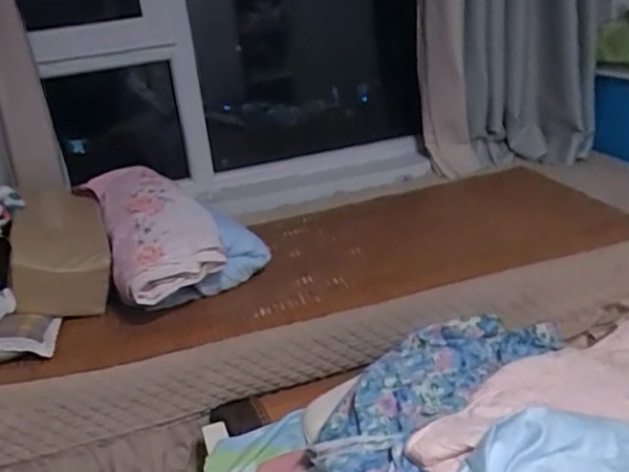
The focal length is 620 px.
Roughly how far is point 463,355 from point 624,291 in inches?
21.12

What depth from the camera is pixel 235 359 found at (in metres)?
1.271

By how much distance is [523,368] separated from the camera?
1.184 meters

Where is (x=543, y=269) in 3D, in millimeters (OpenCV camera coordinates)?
(522, 76, 1446)

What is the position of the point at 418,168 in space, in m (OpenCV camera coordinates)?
(0.351, -0.228, 2.111)

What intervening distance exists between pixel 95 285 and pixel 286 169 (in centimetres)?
86.6

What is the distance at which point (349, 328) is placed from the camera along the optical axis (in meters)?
1.338

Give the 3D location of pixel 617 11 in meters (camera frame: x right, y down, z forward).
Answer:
(0.944, -0.701, 1.985)

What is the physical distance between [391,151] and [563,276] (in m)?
0.845

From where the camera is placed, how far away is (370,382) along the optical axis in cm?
118.7

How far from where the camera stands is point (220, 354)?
127.0 centimetres

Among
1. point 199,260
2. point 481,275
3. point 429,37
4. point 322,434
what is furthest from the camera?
point 429,37

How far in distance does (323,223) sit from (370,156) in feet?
1.516

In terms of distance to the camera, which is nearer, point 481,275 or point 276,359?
point 276,359

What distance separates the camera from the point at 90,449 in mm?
1253

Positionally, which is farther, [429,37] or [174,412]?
[429,37]

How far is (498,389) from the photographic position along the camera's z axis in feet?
3.478

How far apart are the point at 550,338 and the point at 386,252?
1.436 feet

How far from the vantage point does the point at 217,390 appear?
1.308 meters

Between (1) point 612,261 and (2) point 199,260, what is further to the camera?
(1) point 612,261

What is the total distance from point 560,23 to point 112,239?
4.881 feet

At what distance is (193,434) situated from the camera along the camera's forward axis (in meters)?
1.346

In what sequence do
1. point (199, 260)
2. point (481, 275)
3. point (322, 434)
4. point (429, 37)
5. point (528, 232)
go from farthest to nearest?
point (429, 37) > point (528, 232) > point (481, 275) > point (199, 260) > point (322, 434)
